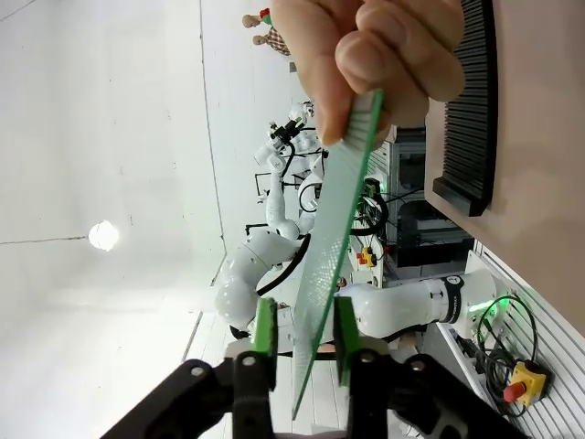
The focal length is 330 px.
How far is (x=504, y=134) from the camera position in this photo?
18.98 inches

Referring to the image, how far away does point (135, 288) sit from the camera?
180.15 inches

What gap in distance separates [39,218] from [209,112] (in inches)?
142.70

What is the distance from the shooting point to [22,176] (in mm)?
4193

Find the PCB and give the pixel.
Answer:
[337, 230]

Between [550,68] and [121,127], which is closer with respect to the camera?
[550,68]

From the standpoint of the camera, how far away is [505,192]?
19.74 inches

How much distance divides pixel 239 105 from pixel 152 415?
198.24 inches

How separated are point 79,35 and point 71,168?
227.9cm

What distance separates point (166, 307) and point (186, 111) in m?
2.894

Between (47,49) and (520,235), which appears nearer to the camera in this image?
(520,235)

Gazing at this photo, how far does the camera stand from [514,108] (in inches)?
17.23

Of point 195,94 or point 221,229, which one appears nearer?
point 195,94

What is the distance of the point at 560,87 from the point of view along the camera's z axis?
314 mm

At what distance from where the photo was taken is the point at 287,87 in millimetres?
4659

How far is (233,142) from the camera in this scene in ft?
16.121

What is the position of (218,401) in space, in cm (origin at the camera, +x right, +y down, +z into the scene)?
(-2.7, 6.1, 10.2)

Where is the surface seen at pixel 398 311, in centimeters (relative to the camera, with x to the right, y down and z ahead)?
(24.7, 20.0, 73.5)
